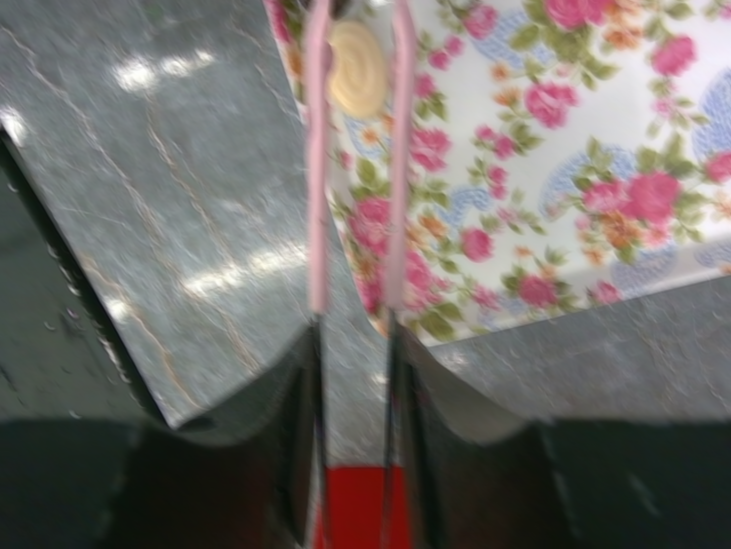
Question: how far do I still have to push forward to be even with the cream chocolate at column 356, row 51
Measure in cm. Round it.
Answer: 9 centimetres

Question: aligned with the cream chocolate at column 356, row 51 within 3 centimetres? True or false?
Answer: False

